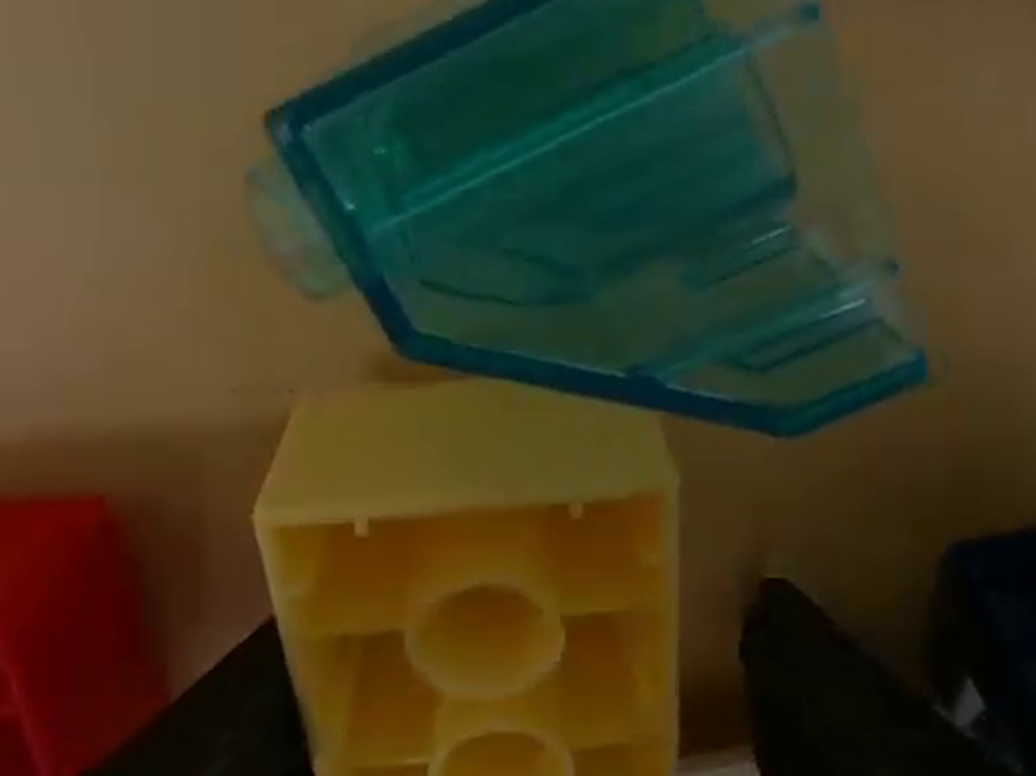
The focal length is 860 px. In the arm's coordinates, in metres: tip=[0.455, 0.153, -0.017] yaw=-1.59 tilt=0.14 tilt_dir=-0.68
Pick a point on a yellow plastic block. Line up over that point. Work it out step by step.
Yellow plastic block: at (483, 607)
Going straight down, the gripper lands at: (545, 629)
Error right in the picture: about -0.006 m
Error up in the picture: about 0.016 m
Picture right, in the arm's axes = (cos(yaw), sin(yaw)) = (cos(-1.59), sin(-1.59)) = (-0.019, -1.000)
Picture up, in the arm's axes = (-sin(yaw), cos(yaw)) = (1.000, -0.019)
Move = error right * picture right + error up * picture up = -0.006 * (-0.019, -1.000) + 0.016 * (1.000, -0.019) = (0.016, 0.006) m
Goal = tip + move = (0.455, 0.153) + (0.016, 0.006) = (0.471, 0.159) m
Length of the move = sqrt(0.016^2 + 0.006^2) = 0.017 m
Already lined up (within 0.02 m)? 0.017 < 0.02, so yes
